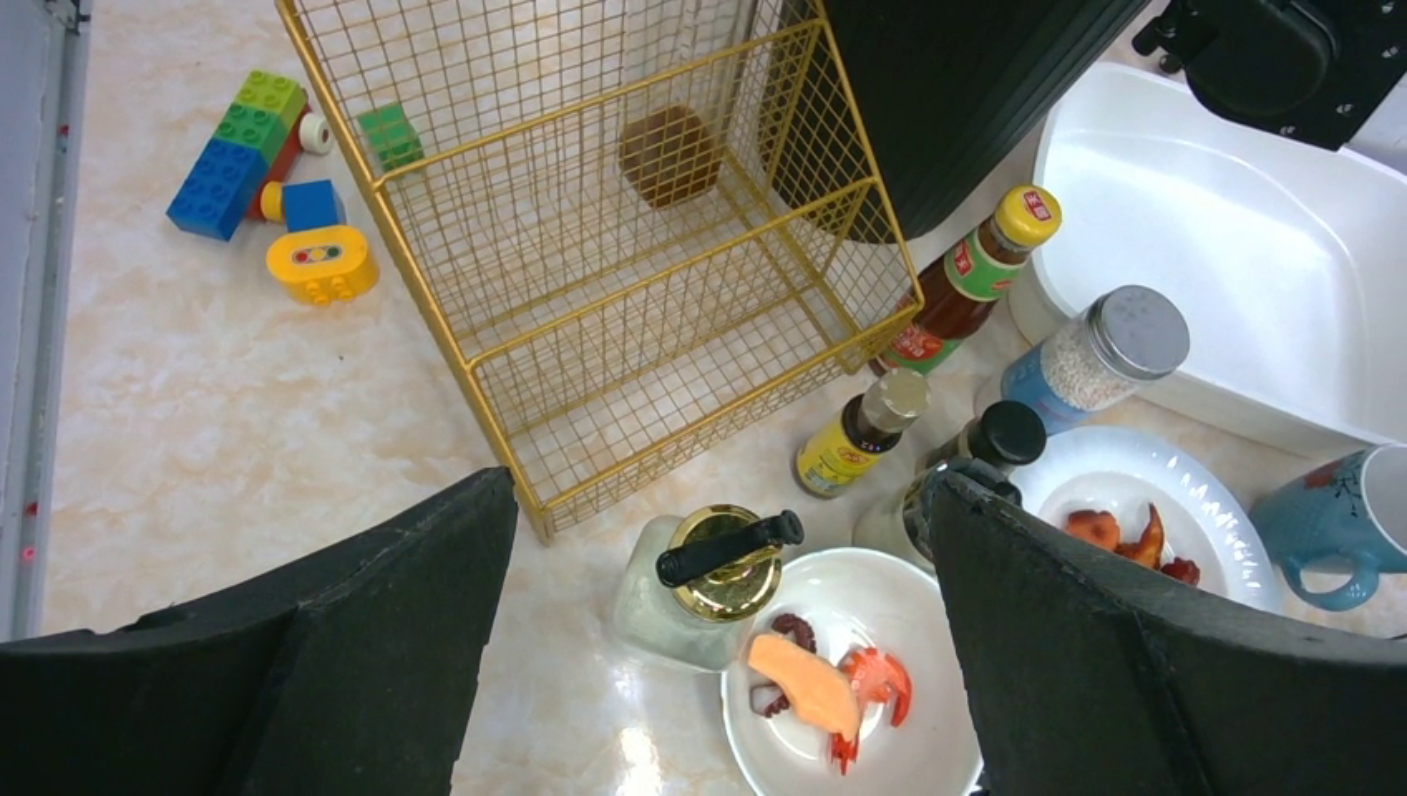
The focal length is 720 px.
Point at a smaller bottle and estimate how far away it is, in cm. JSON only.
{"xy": [1120, 344], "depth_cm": 40.5}
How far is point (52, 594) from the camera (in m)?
0.407
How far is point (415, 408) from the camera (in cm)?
47.8
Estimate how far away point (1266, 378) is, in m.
0.597
